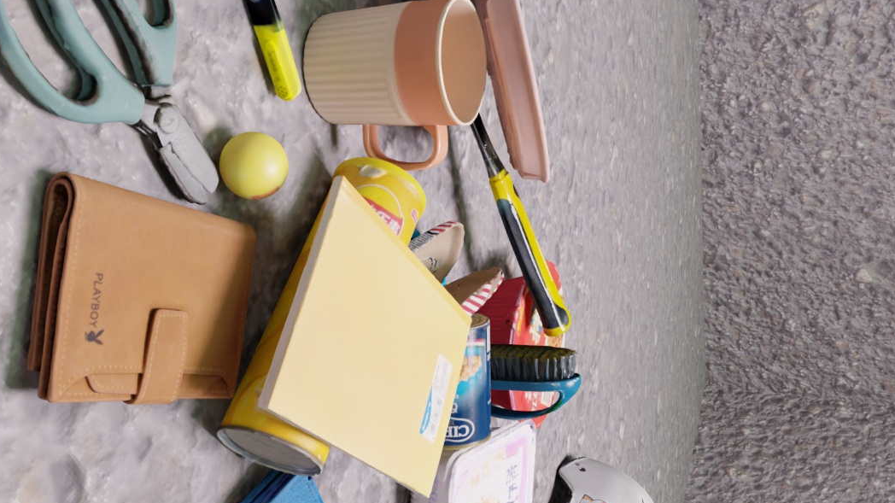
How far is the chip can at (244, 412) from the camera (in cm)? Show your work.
Edge pixels: (392, 163), (264, 465)
Physical size across the view ~ 22.0 cm
Size in pixels = sqrt((392 - 264)**2 + (465 - 163)**2) = 328 px
Focal length ~ 780 px
Depth = focal length * physical size / size in pixels = 780 * 22.0 / 328 = 52.3 cm
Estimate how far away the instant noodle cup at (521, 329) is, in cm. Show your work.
Edge pixels: (519, 276), (529, 411)
Physical size across the view ~ 15.4 cm
Size in pixels = sqrt((529 - 519)**2 + (411 - 276)**2) = 135 px
Depth = focal length * physical size / size in pixels = 780 * 15.4 / 135 = 89.0 cm
